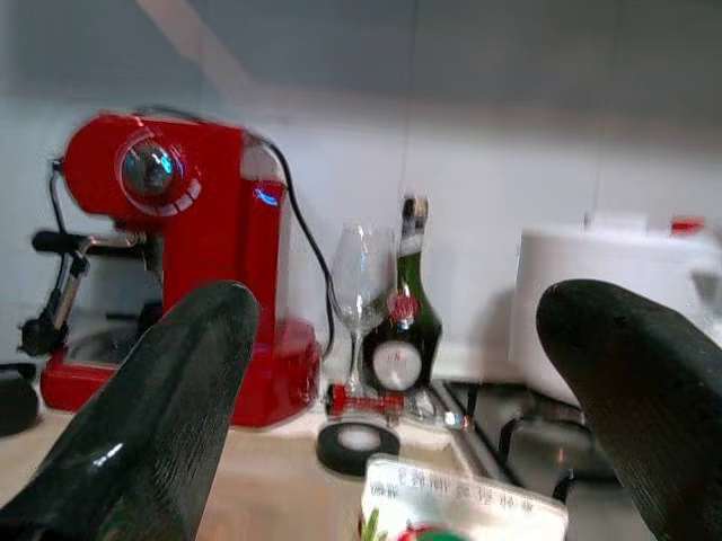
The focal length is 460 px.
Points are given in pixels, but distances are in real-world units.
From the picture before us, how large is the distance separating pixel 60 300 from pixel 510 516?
1.517 feet

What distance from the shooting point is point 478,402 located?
1.712 feet

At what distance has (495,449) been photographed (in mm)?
412

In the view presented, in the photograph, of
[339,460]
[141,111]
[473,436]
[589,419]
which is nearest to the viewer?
[589,419]

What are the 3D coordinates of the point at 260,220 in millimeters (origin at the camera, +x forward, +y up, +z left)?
(460, 47, 102)

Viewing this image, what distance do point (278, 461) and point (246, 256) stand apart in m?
0.192

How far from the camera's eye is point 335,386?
0.484m

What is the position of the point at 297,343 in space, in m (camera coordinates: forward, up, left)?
(0.506, -0.084, 0.071)

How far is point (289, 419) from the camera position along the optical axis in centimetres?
46.1

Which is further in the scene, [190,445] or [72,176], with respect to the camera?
[72,176]

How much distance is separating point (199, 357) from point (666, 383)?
69 mm

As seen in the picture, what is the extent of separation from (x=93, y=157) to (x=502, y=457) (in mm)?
453

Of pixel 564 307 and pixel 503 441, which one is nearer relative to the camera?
pixel 564 307

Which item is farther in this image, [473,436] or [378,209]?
[378,209]

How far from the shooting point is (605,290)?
0.086 metres

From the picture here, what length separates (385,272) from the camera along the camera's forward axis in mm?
538

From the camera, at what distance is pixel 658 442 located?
0.068m

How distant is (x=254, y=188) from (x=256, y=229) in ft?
0.132

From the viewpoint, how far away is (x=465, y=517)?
0.499ft

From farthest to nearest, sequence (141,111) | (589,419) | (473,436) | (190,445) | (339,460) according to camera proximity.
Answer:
(141,111) > (473,436) > (339,460) > (589,419) > (190,445)

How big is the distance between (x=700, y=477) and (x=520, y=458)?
368mm

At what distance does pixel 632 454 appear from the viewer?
0.074 meters

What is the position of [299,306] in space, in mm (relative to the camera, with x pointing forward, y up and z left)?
(621, -53, 84)
